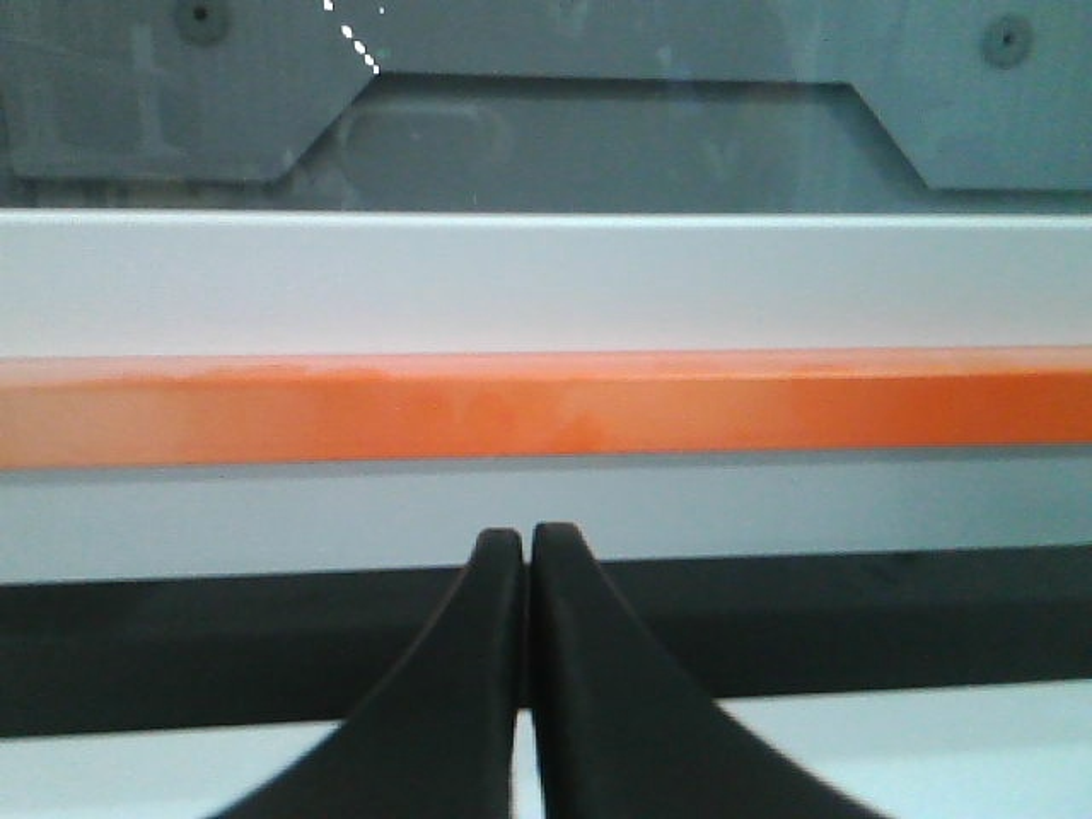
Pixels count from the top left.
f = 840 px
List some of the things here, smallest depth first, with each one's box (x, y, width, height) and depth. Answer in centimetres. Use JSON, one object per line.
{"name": "orange bar", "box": [0, 346, 1092, 123], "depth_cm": 20.2}
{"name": "white panel", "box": [0, 212, 1092, 145], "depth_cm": 21.7}
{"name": "white panel", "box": [0, 449, 1092, 133], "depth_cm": 23.3}

